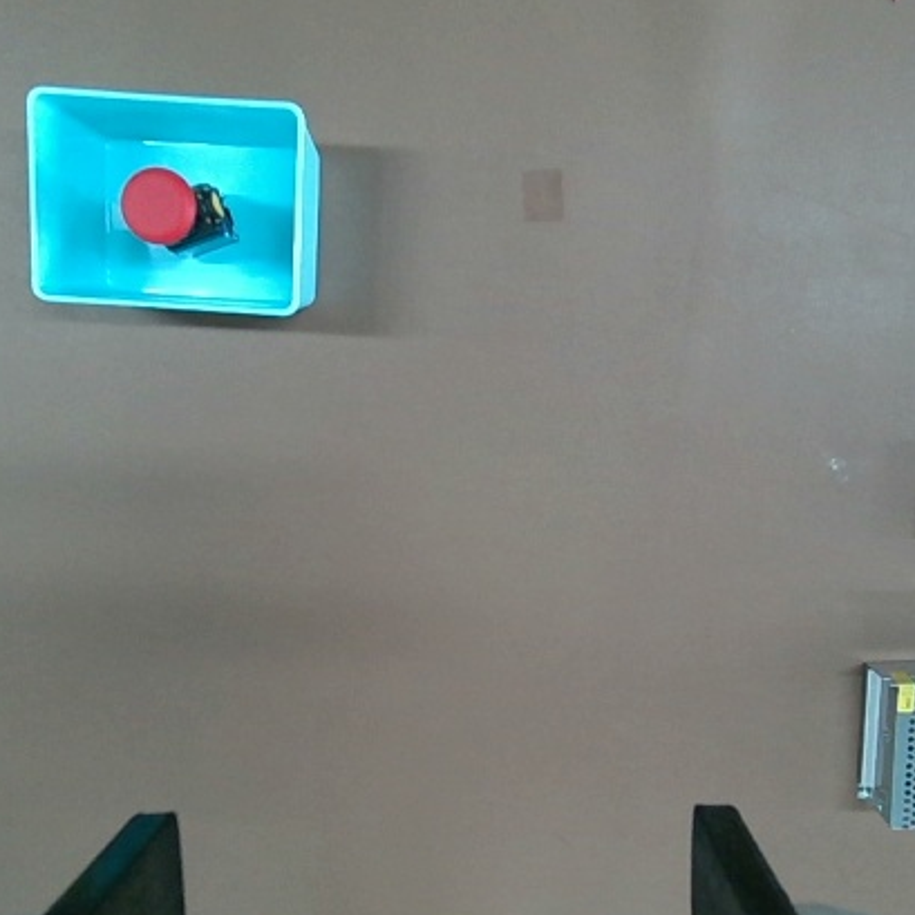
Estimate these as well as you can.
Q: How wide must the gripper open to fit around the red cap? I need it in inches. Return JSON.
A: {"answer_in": 1.5}
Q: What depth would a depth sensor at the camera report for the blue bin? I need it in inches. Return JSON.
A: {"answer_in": 19.6}
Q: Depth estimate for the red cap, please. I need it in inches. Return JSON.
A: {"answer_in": 17.6}
